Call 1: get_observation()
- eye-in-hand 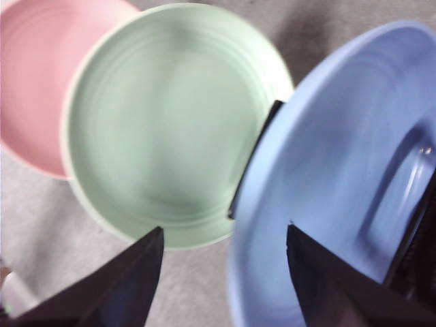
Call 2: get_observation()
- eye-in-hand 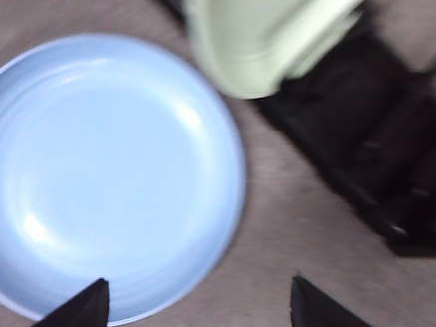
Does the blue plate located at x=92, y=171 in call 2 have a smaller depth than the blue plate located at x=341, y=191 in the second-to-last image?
no

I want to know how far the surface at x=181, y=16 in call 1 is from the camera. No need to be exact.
25cm

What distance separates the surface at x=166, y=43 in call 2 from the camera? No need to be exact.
36cm

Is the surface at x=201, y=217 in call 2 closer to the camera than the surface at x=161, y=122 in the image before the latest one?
no

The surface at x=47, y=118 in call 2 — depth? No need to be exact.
32cm

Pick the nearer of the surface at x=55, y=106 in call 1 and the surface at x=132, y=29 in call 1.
the surface at x=132, y=29 in call 1

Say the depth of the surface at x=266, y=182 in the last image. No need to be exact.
36cm

